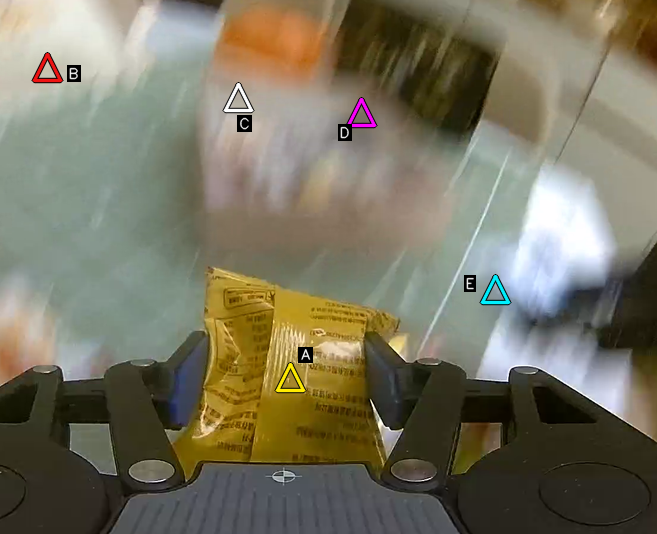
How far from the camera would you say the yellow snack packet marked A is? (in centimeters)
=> Approximately 13.4 cm
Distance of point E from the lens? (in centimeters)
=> Approximately 38.2 cm
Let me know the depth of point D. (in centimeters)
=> Approximately 47.0 cm
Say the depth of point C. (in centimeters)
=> Approximately 41.8 cm
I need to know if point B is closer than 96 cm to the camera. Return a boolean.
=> True
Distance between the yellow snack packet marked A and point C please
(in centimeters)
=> Approximately 35.8 cm
